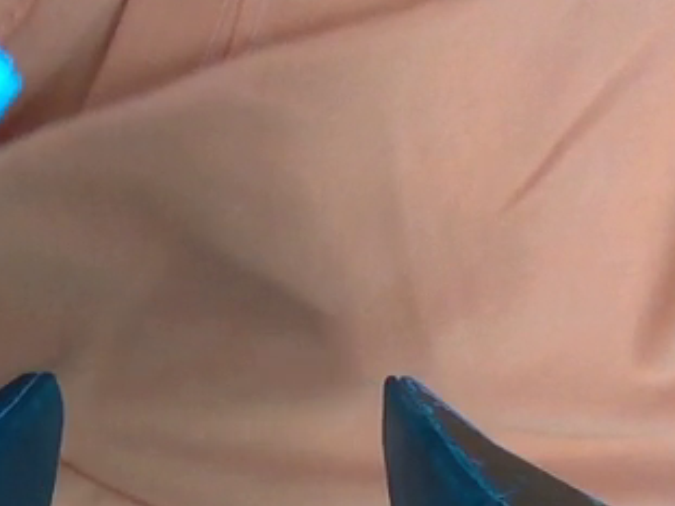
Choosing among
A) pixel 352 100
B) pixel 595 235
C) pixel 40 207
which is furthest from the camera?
pixel 595 235

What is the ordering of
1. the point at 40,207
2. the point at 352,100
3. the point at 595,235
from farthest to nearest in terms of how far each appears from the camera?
the point at 595,235
the point at 352,100
the point at 40,207

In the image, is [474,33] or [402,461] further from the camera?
[474,33]

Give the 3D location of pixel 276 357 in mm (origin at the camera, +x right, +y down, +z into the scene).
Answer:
(-12, 21, 167)

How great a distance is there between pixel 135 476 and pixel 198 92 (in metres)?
0.08

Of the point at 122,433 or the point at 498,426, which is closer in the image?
the point at 122,433

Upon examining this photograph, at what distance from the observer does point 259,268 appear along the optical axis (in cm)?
16.0

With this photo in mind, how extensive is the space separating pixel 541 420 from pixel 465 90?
78mm

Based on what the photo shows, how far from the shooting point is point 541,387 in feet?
0.62

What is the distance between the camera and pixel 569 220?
0.574ft

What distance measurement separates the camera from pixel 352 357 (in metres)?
0.17

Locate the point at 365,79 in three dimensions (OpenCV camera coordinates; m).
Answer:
(0.005, -0.031, 0.153)

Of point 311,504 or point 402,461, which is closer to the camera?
point 402,461

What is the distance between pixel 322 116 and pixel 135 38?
0.04 m

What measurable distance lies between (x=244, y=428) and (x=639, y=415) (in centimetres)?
9.2

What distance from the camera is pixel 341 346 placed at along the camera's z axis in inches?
6.71

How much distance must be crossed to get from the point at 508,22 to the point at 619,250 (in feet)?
0.18

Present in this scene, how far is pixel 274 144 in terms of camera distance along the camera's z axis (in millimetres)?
152

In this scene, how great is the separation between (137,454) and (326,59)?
8.4 cm

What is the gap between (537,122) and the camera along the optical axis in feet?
0.54

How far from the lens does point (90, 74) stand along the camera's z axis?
0.456ft

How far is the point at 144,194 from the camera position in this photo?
0.467ft

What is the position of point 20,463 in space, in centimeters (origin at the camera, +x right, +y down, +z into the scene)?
(-4.6, 3.1, 11.9)
